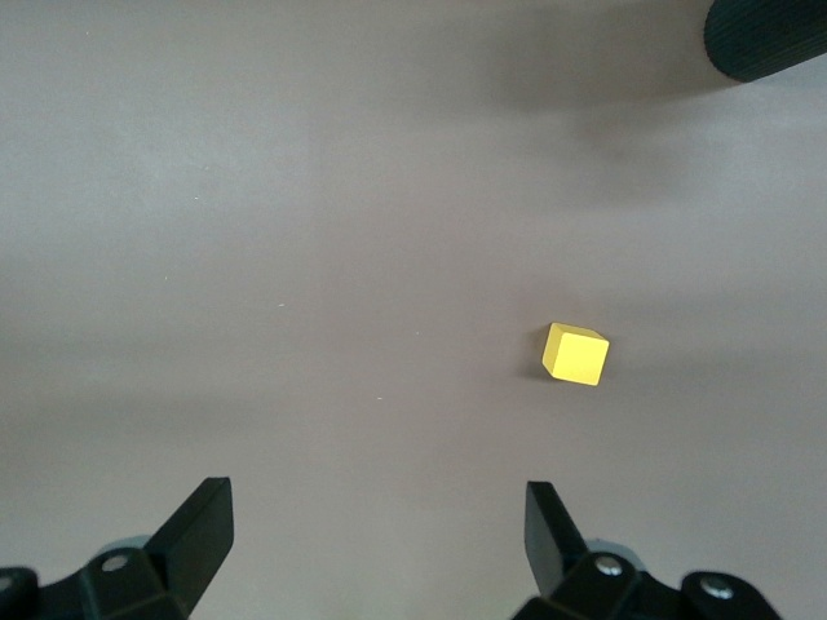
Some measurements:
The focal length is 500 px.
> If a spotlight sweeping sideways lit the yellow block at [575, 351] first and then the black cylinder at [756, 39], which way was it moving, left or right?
Right.
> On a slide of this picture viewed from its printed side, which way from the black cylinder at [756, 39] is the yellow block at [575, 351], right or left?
Left.
